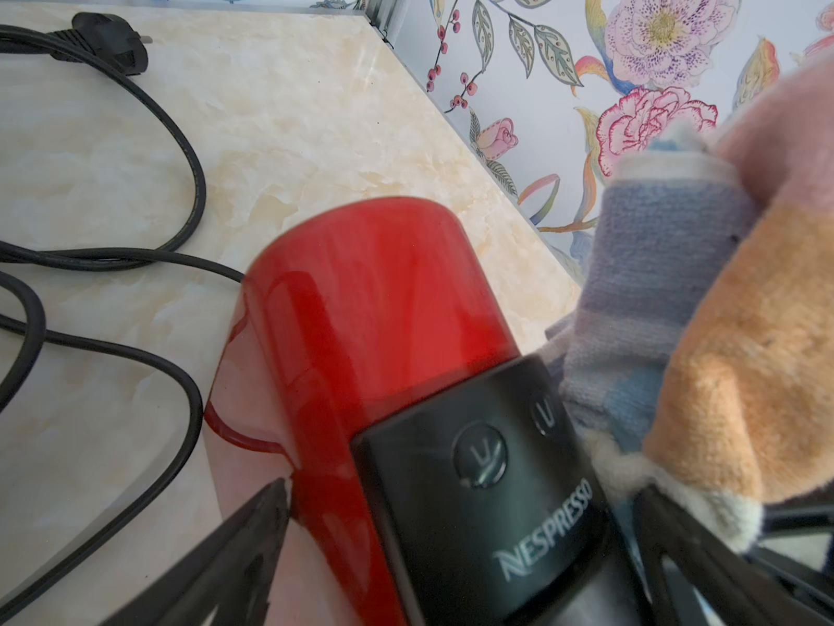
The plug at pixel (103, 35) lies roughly 378 mm from the fingertips.
